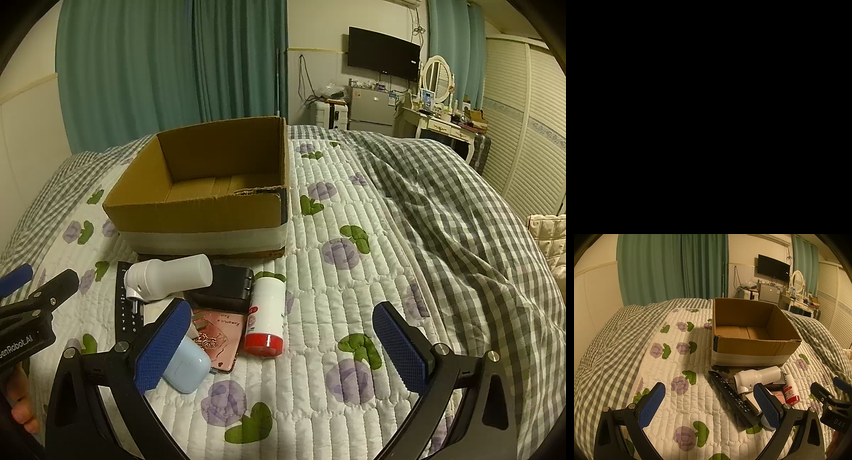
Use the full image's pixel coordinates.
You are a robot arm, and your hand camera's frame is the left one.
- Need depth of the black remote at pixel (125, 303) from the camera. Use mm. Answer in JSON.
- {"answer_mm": 182}
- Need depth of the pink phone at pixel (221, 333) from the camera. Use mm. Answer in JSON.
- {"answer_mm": 193}
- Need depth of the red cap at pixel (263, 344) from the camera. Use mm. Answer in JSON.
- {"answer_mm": 171}
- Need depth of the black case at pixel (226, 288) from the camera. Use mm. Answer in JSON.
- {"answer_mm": 209}
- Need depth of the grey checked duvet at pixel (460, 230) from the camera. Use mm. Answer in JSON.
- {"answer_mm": 199}
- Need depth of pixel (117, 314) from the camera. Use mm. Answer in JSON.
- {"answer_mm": 169}
